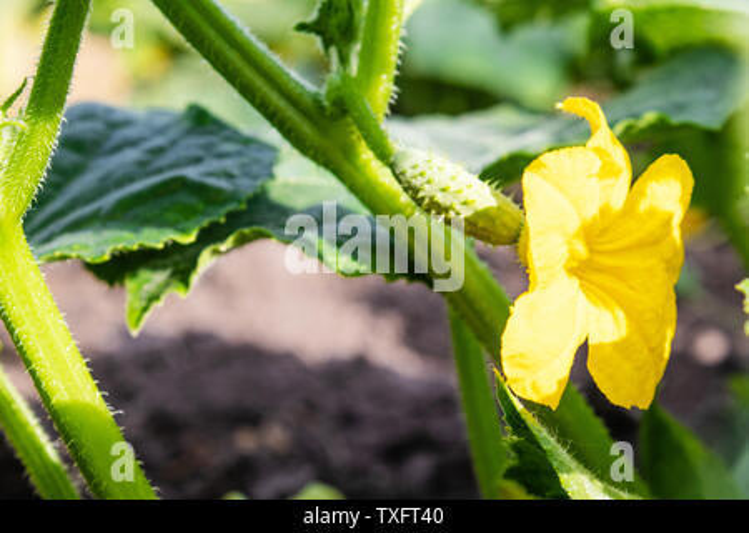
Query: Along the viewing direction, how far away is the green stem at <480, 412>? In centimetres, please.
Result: 30.1 cm
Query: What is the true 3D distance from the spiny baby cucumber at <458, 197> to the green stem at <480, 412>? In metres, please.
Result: 0.083 m
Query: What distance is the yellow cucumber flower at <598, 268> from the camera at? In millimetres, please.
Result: 226 mm
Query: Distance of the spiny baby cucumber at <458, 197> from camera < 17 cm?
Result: no
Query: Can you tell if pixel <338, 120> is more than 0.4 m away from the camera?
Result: no
